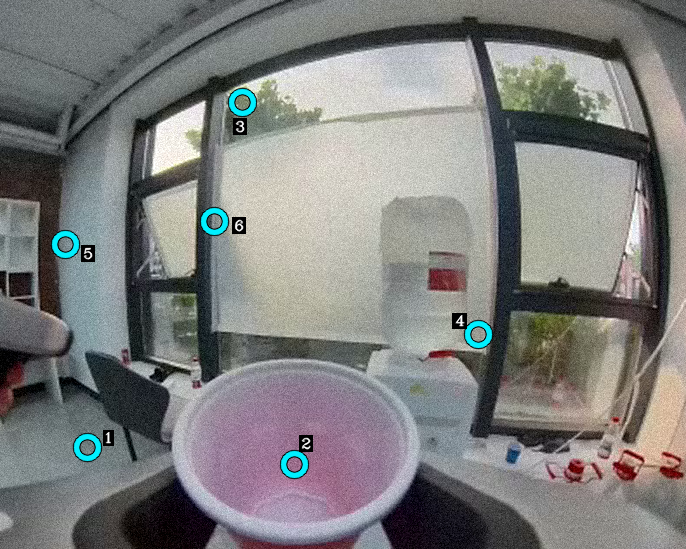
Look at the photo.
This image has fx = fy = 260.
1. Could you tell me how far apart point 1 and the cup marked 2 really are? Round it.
212 centimeters
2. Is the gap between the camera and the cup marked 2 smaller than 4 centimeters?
No
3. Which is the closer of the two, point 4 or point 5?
Point 4
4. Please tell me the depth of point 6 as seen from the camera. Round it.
160 centimeters
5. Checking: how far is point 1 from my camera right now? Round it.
98 centimeters
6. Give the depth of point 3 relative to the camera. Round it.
162 centimeters
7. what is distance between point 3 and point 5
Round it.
218 centimeters
